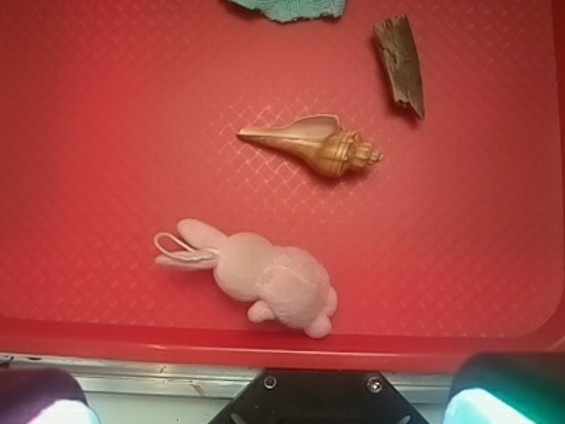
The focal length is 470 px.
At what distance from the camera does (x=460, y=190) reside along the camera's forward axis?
0.960ft

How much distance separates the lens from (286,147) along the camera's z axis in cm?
28.1

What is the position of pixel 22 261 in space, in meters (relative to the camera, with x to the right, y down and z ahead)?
(-0.166, 0.032, 0.287)

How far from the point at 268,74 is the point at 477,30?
13.6 centimetres

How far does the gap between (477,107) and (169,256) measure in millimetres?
209

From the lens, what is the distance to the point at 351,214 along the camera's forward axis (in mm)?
291

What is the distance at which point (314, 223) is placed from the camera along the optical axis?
290 millimetres

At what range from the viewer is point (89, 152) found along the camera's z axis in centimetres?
29.5

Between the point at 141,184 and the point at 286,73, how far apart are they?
0.115m

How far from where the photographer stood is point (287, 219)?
290 millimetres

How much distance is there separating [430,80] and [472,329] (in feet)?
0.509

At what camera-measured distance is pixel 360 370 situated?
269 millimetres

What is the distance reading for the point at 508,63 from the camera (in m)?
0.301

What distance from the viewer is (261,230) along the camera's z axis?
290 millimetres

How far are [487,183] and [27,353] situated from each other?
11.86 inches

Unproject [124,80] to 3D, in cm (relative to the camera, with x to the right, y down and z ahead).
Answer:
(-10.2, -8.5, 30.1)

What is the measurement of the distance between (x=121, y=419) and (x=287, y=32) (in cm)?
26.4

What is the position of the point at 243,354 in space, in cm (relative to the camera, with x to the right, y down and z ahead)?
(-2.2, 8.3, 27.0)
